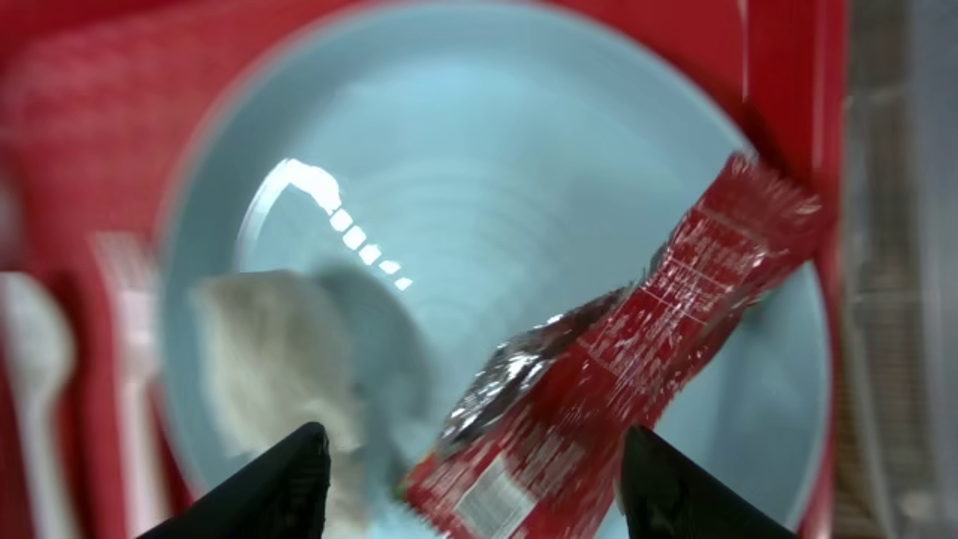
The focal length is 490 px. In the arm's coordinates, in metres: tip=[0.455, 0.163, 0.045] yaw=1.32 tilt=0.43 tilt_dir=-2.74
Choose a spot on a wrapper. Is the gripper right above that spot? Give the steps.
Wrapper: at (514, 479)
Spot straight below the gripper: (503, 400)
Error right in the picture ≈ 0.003 m
Error up in the picture ≈ -0.021 m
Picture right, in the arm's axes = (cos(yaw), sin(yaw)) = (cos(1.32), sin(1.32)) = (0.248, 0.969)
Picture up, in the arm's axes = (-sin(yaw), cos(yaw)) = (-0.969, 0.248)
Move = error right × picture right + error up × picture up = 0.003 × (0.248, 0.969) + (-0.021) × (-0.969, 0.248) = (0.021, -0.002) m
Target = tip + move = (0.455, 0.163) + (0.021, -0.002) = (0.476, 0.161) m
Distance to move = √(0.021² + (-0.002)²) = 0.021 m
Lined up (within 0.02 m)? 0.021 ≥ 0.02, so no
